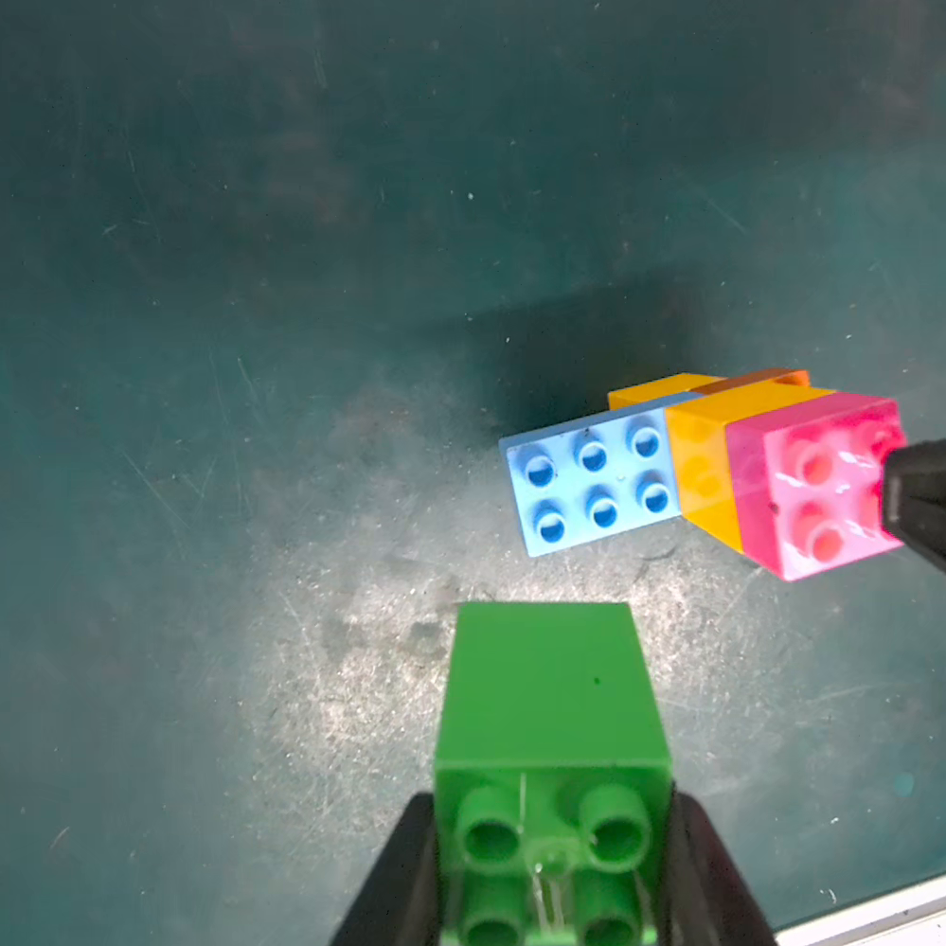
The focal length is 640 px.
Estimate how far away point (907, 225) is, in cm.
24.9
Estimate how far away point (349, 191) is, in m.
0.211
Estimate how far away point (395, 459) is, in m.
0.227
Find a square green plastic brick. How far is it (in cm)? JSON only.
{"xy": [552, 750], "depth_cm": 8.6}
